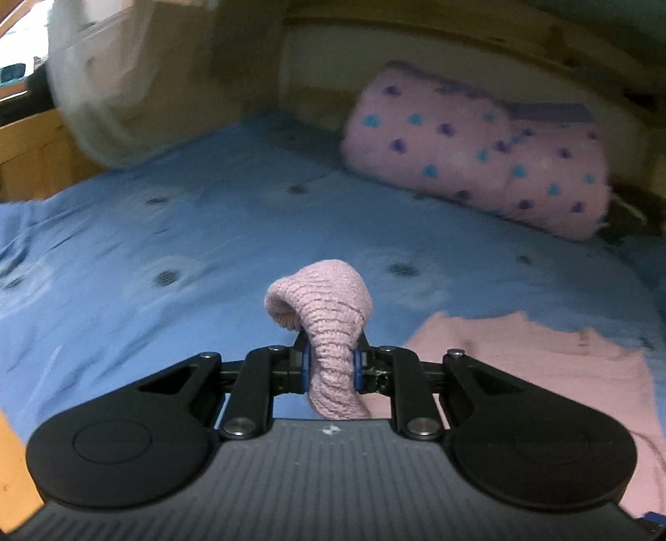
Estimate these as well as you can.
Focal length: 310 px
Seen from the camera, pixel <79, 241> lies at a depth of 46 centimetres.
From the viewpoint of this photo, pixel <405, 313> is 44 centimetres away.
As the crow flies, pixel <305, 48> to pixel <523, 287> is 143 centimetres.
